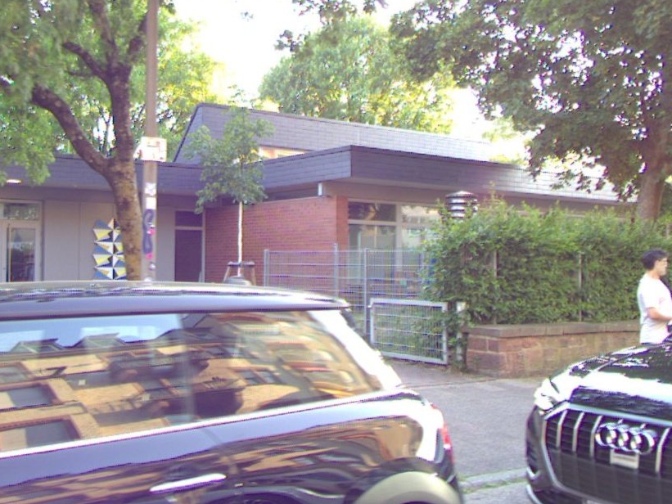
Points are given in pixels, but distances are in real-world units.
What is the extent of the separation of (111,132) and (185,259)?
1509 centimetres

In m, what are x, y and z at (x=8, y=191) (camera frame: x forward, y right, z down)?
(19.37, -8.29, -1.47)

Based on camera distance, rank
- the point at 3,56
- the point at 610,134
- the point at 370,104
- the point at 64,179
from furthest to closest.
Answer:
the point at 370,104
the point at 64,179
the point at 610,134
the point at 3,56

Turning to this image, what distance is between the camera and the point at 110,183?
29.6 feet

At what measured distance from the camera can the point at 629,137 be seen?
55.1 ft

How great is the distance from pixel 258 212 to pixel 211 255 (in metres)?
2.48

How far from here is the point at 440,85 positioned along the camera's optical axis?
67119 mm

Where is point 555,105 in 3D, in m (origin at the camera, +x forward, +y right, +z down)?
(17.08, 4.18, -2.78)

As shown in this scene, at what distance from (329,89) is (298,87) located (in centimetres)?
395

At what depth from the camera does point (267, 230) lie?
68.6 ft

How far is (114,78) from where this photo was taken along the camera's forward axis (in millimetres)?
8777

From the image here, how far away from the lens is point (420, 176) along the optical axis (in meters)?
19.9

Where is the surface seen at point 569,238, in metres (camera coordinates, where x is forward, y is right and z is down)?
(12.79, 3.32, -0.19)

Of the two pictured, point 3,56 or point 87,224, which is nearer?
point 3,56

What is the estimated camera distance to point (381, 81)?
66394 millimetres

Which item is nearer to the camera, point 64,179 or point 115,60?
point 115,60

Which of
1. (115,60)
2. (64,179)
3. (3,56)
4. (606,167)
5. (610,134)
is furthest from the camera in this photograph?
(64,179)

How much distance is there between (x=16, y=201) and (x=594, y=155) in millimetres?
14814

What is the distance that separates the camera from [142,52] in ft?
23.0

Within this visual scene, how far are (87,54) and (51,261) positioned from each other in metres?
12.1

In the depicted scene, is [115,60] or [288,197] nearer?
[115,60]

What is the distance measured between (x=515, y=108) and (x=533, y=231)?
176 inches

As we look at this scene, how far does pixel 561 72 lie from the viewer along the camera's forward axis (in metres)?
18.0
